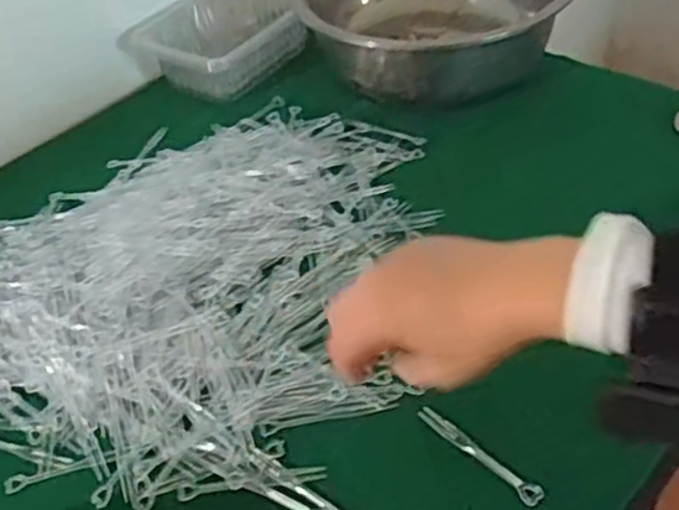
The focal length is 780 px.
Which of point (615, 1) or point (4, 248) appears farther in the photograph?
point (615, 1)

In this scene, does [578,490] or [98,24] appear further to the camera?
[98,24]

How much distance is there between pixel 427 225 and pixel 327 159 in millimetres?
113

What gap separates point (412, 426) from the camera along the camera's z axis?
0.471 m

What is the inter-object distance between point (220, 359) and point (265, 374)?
3.2cm

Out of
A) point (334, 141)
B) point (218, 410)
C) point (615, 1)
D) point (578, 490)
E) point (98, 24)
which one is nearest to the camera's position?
point (578, 490)

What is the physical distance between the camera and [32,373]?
0.510 m

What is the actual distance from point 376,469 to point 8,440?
0.235 m

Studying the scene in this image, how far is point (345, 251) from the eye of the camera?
590 mm

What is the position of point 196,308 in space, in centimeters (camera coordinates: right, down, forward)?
(-10.1, 3.8, 54.8)

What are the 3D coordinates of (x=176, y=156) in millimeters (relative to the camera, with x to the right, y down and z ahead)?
(-142, -85, 675)

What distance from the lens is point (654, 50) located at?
159.2cm

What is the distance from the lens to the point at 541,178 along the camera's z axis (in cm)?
63.3

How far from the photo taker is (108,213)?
61.5cm

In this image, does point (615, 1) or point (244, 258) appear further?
point (615, 1)

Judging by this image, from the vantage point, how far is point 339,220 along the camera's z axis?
0.614 m

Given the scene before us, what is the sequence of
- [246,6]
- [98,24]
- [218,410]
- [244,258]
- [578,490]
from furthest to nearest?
[98,24], [246,6], [244,258], [218,410], [578,490]

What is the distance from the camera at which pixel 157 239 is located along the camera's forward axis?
0.585 meters

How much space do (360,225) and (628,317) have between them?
0.932ft

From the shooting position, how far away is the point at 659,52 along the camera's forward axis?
158.5cm

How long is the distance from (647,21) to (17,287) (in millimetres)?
1394

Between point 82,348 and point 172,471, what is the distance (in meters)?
0.114

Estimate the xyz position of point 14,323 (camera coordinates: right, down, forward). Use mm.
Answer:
(-231, 49, 549)
